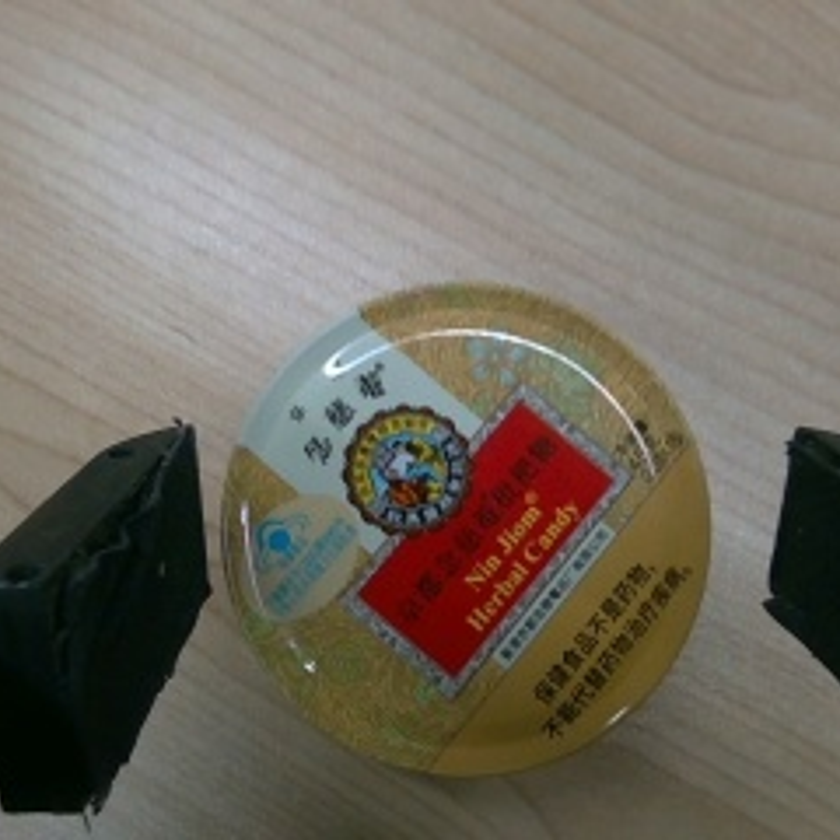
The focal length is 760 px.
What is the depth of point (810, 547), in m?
0.085
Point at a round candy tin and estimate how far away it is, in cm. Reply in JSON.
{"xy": [467, 533], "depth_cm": 10.5}
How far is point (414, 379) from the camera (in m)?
0.107
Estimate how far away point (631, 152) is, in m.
0.141
